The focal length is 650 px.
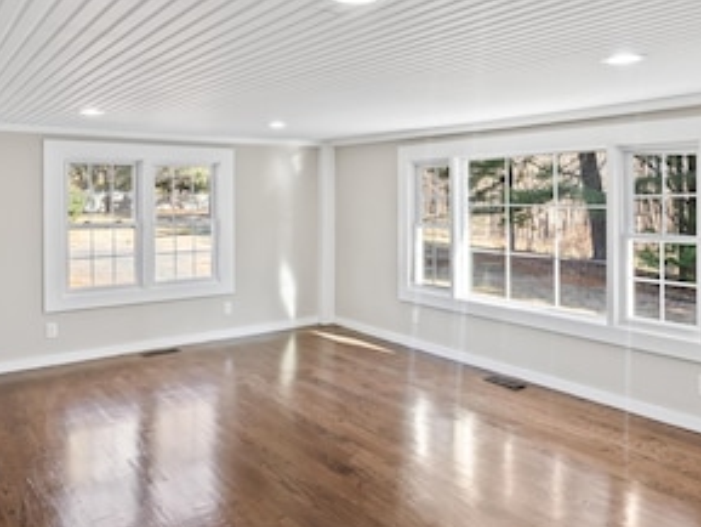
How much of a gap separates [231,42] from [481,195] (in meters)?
3.71

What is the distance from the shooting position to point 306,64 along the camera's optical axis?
3.04m

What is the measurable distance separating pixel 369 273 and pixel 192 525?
13.9 feet

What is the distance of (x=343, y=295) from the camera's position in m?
7.64

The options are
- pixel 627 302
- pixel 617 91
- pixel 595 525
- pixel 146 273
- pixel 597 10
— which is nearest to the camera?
pixel 597 10

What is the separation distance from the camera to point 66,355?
6238mm

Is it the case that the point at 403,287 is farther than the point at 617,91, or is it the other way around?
the point at 403,287

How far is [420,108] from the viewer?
4534 mm

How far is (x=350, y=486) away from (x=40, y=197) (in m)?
4.06

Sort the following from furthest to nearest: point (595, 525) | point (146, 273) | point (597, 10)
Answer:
point (146, 273), point (595, 525), point (597, 10)

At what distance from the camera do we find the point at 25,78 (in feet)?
11.5

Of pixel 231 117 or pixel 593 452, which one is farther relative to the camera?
pixel 231 117

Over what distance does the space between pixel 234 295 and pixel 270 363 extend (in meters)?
1.28

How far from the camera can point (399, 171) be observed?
658cm

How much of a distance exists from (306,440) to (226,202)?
343cm

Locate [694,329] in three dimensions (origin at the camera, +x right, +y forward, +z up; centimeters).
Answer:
(236, 431, -43)

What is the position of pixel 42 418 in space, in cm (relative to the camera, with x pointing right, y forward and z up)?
(-209, 473, -103)

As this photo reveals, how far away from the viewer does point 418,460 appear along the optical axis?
388 centimetres

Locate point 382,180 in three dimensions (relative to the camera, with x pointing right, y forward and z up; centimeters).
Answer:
(36, 687, 91)

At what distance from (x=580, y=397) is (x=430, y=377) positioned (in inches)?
49.2

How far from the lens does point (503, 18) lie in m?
2.24

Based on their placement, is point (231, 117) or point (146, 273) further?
point (146, 273)

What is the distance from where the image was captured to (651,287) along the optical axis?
4558 mm
